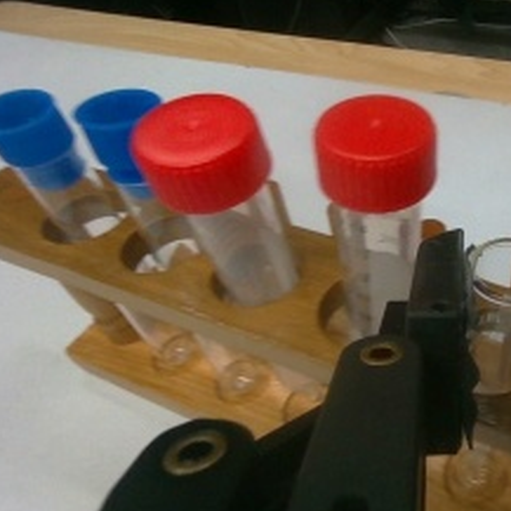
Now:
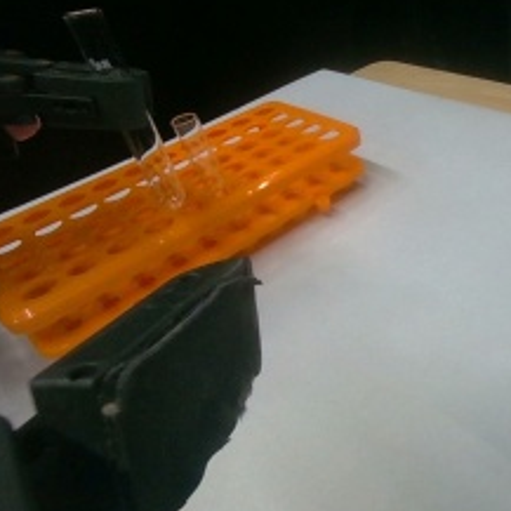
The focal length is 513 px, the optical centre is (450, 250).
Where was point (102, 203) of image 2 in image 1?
out of view
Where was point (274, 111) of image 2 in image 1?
out of view
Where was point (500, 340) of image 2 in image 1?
[29, 310]
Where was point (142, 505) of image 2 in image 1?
on the gripper
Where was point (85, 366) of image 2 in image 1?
on the gripper
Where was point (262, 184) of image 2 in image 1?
out of view
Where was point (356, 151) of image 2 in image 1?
out of view
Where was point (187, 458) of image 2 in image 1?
on the gripper
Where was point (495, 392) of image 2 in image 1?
[1, 373]
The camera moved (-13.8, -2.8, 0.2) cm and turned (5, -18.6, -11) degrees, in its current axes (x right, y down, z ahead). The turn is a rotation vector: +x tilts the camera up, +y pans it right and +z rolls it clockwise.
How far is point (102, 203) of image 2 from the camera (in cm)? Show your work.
Match in image 1: out of view, so can't triangulate
Estimated depth ≈ 34.3 cm
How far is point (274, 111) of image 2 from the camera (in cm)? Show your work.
Match in image 1: out of view, so can't triangulate
Estimated depth ≈ 43.2 cm
